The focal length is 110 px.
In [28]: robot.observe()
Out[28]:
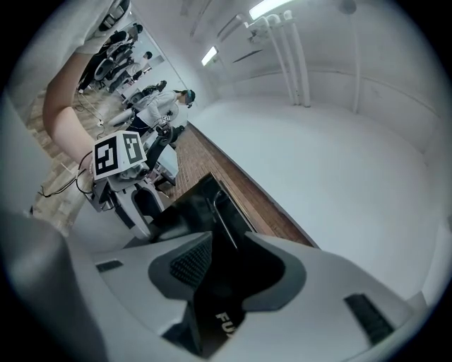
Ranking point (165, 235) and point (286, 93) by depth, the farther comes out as point (286, 93).
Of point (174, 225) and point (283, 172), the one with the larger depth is point (283, 172).
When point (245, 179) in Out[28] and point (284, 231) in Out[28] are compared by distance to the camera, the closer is point (284, 231) in Out[28].
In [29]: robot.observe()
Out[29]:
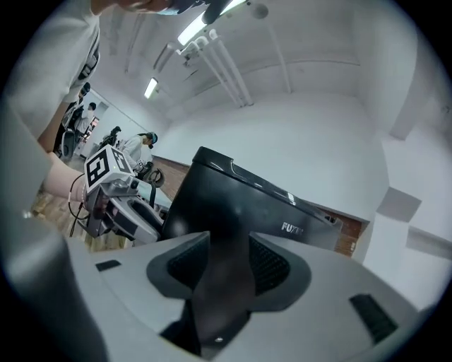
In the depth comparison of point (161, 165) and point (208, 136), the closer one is point (208, 136).
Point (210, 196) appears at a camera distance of 140 millimeters.
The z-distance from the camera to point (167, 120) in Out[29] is 4028 millimeters.
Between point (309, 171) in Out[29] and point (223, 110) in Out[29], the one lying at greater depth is point (223, 110) in Out[29].
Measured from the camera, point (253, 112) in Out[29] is 1509 millimeters away.
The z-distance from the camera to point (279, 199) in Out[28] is 687 millimeters.
